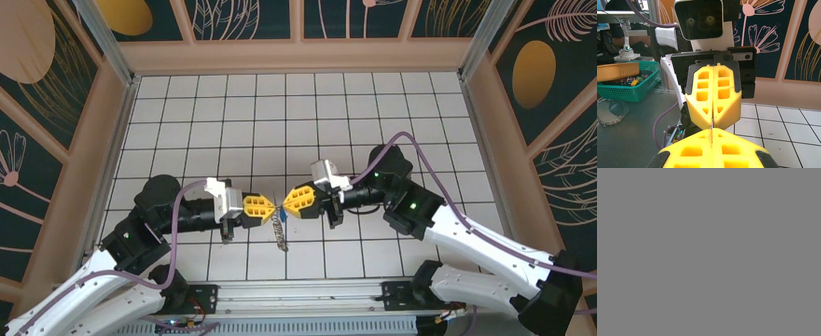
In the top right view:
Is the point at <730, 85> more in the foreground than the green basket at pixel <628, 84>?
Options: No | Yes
Yes

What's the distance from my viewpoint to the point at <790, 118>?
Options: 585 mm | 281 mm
585 mm

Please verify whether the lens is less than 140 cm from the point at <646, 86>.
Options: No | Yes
Yes

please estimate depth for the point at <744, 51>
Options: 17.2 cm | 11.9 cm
17.2 cm

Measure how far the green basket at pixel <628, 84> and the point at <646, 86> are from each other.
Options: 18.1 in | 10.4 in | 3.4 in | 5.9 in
3.4 in

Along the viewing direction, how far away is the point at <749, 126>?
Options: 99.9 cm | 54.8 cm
54.8 cm

